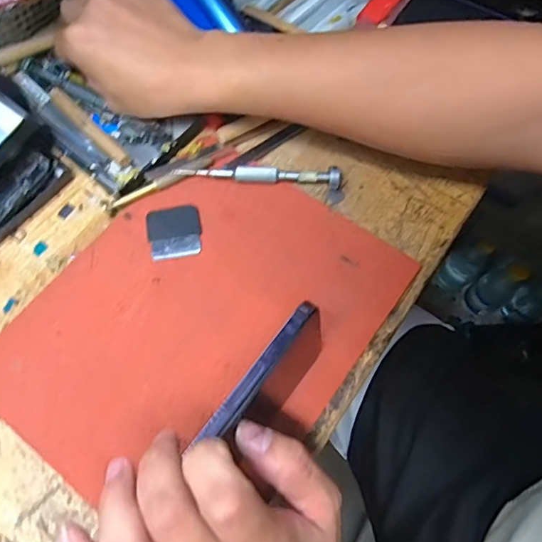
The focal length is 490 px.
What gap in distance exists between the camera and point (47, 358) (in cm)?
32.3

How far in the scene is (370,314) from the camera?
34.5 centimetres

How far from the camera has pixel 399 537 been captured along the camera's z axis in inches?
17.66

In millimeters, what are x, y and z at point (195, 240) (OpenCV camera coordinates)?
(-56, -23, 358)

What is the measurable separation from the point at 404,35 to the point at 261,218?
154 mm

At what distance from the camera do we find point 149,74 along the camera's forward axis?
33.4 centimetres

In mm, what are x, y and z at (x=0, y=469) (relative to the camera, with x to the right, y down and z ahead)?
(-166, 122, 298)

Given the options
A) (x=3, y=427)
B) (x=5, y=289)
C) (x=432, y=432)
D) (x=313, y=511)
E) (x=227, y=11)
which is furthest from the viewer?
(x=432, y=432)

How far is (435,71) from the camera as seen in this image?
29.3cm

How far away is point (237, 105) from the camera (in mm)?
335

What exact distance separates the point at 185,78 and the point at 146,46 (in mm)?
34

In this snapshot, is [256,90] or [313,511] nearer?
[313,511]

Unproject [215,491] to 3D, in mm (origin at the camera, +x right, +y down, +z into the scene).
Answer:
(-22, 86, 193)

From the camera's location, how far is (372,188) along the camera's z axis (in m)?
0.389

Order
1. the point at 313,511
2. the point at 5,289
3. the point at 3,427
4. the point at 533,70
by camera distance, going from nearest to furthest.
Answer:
the point at 313,511, the point at 533,70, the point at 3,427, the point at 5,289

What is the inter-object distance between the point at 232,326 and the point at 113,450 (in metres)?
0.106

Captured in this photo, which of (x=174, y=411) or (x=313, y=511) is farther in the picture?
(x=174, y=411)

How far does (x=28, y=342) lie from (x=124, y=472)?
147mm

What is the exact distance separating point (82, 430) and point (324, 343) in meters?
0.164

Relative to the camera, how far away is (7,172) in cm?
36.1

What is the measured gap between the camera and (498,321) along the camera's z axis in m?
0.929

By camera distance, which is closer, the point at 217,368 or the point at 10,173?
the point at 217,368

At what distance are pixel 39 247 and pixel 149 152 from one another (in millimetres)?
111
